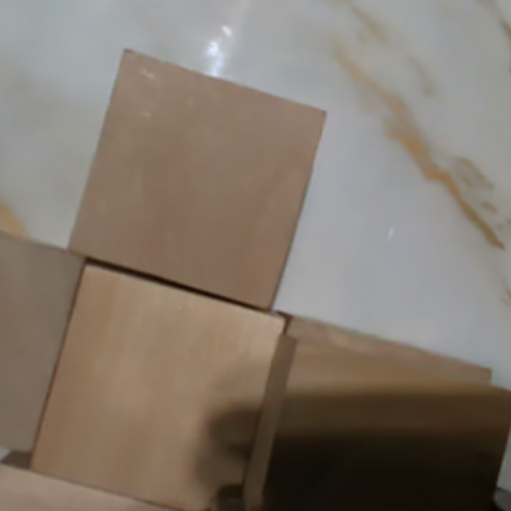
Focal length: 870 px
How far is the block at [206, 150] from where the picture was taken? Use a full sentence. Relative to the camera, the block at [206, 150] sits at a depth of 24 centimetres.
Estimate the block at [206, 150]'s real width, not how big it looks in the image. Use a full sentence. The physical width of the block at [206, 150] comes out to 6 centimetres.
